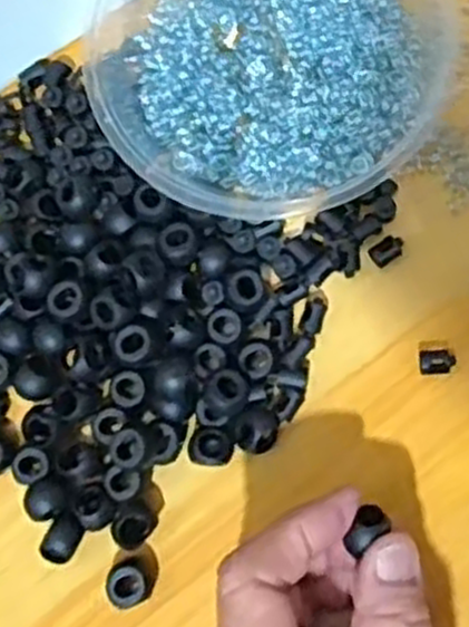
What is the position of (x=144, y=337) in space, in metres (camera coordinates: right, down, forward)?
(-0.034, 0.008, 0.347)

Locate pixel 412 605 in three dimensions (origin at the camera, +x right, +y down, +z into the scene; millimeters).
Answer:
(59, 93, 295)

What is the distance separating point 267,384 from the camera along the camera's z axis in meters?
0.356

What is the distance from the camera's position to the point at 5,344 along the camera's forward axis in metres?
0.369

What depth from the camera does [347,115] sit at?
0.337 meters

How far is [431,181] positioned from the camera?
0.356 meters

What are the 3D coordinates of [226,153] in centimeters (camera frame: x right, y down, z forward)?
(-0.3, -6.5, 34.6)

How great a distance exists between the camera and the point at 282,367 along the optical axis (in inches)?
14.00

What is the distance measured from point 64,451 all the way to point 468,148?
206mm

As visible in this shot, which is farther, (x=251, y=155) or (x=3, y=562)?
(x=3, y=562)

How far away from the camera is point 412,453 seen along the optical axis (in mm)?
351

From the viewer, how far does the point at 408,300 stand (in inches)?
14.03

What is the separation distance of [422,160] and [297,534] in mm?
159

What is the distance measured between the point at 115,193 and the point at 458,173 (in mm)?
146

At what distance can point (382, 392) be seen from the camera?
355 mm

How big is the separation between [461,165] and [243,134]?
9.5cm

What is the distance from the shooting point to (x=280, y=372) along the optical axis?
35.5 cm

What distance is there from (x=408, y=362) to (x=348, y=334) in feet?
0.089

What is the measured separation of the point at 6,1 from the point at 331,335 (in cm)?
20.0
